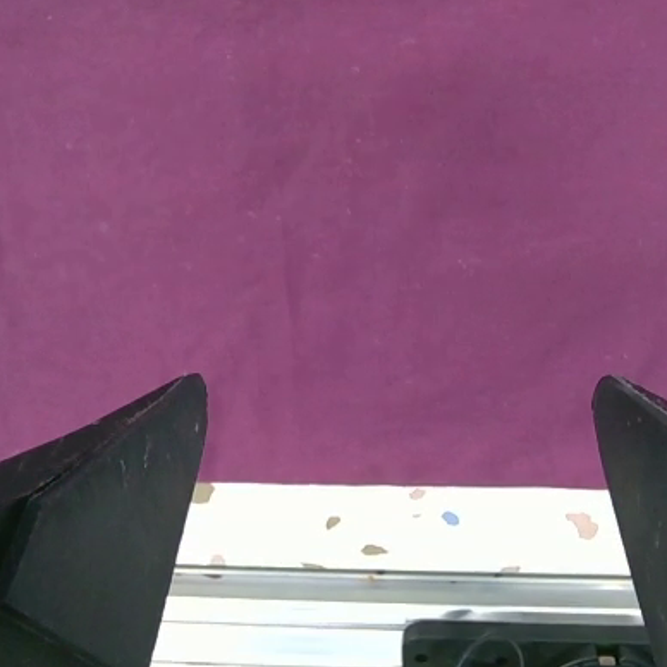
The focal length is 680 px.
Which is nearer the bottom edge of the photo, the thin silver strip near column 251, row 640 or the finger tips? the thin silver strip near column 251, row 640
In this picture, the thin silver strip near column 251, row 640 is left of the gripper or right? left
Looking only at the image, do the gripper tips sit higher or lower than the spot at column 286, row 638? higher
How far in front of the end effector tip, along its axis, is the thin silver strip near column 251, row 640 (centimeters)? 1.1 centimeters
